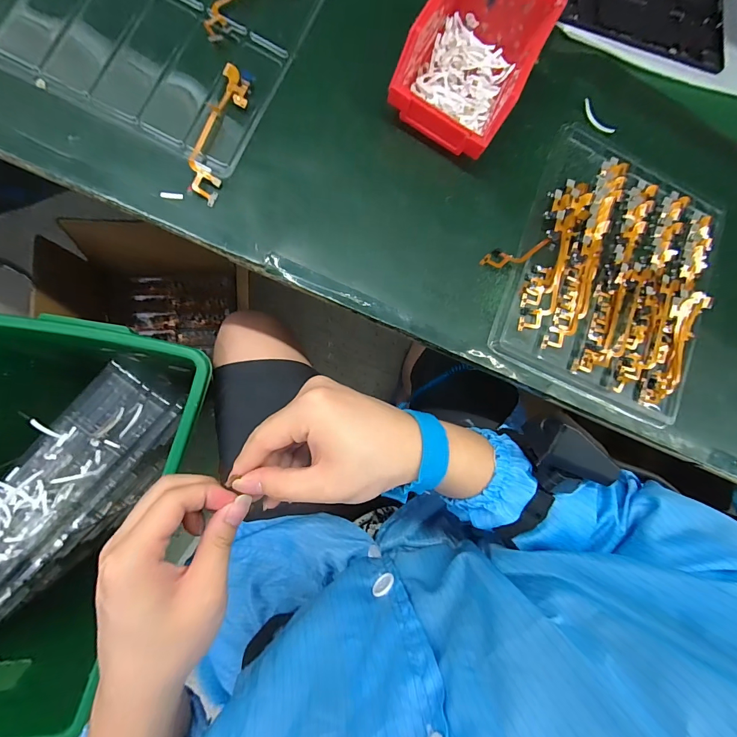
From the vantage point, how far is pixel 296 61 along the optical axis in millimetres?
357

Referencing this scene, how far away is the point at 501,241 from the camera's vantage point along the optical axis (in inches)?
15.02

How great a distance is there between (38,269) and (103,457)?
50.6 cm

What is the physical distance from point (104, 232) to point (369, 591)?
87.3 centimetres

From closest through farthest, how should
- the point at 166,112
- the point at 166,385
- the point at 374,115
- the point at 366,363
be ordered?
the point at 166,112 < the point at 374,115 < the point at 166,385 < the point at 366,363

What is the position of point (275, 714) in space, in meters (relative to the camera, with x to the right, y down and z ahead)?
(-0.054, 0.201, 0.214)

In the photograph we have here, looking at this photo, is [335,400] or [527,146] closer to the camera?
[335,400]

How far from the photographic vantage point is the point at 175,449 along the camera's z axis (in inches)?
16.98

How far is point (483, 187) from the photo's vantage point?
0.385 meters

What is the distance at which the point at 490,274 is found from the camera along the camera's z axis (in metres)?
0.376

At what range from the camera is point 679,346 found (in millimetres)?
404

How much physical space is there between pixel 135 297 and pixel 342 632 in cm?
88.8

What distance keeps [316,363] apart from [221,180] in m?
0.776

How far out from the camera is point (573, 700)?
0.542ft

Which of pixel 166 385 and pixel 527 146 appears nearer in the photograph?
pixel 527 146

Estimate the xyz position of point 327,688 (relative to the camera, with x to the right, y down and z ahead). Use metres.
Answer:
(-0.025, 0.193, 0.222)

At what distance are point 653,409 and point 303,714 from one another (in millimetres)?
414

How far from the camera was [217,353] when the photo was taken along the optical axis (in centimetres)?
49.7

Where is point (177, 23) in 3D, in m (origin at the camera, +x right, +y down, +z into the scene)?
(-0.178, -0.320, 0.341)

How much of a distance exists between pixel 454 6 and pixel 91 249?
2.608ft

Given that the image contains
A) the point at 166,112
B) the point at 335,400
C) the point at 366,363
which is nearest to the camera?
the point at 335,400

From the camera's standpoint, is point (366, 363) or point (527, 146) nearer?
point (527, 146)

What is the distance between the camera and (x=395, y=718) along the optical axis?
0.183 metres
